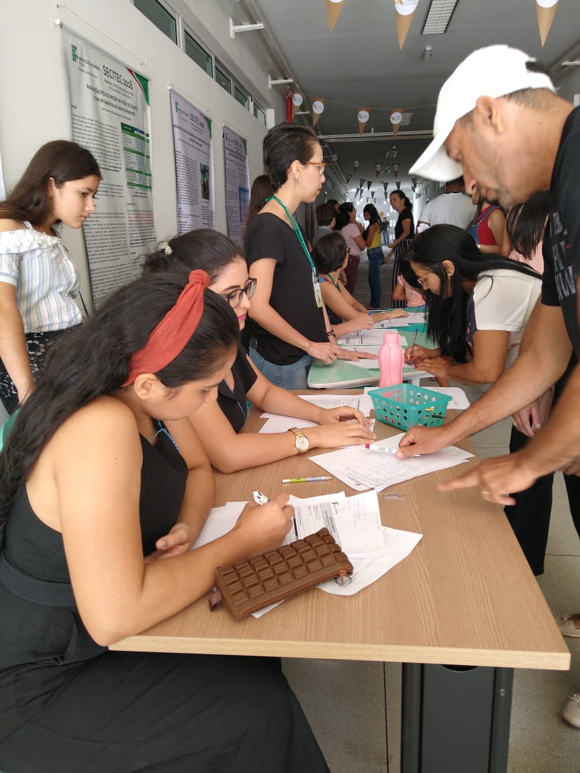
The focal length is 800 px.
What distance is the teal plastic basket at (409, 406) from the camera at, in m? 1.768 m
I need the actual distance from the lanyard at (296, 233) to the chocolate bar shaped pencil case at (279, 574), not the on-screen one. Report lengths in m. 1.458 m
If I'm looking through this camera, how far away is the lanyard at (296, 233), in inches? 96.2 in
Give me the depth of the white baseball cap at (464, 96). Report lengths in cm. 130.9 cm
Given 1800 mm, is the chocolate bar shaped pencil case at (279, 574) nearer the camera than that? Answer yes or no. Yes
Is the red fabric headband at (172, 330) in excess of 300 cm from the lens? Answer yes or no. No
